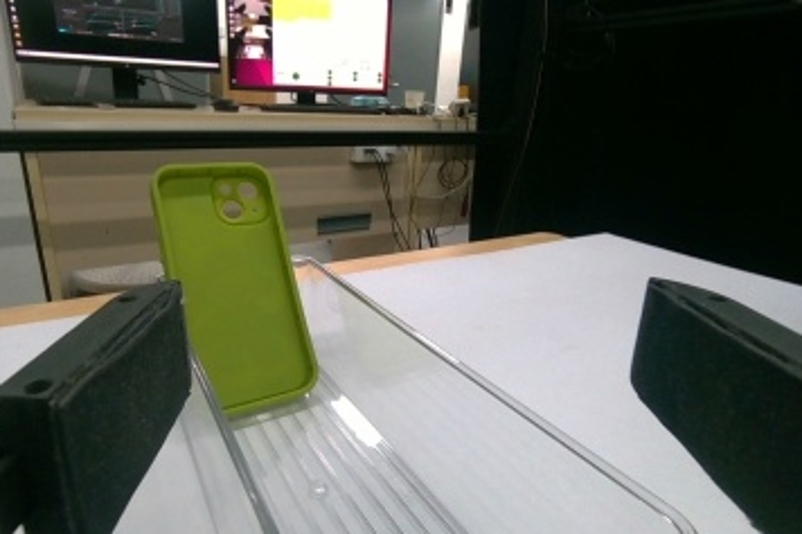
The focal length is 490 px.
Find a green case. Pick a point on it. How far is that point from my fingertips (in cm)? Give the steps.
Where the fingertips would meet: at (398, 302), depth ≈ 11.4 cm
Green case: at (224, 253), depth ≈ 30.2 cm
Ahead = object depth − fingertip depth = 30.2 − 11.4 = 18.8 cm
Right of the fingertips ≈ -9.2 cm
Down from the fingertips ≈ -1.8 cm
Straight-line distance = √(ahead² + right² + down²) = √(18.8² + (-9.2)² + (-1.8)²) = 21.0 cm
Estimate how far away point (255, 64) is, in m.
1.766
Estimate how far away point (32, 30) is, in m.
1.441
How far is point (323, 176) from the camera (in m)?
1.630
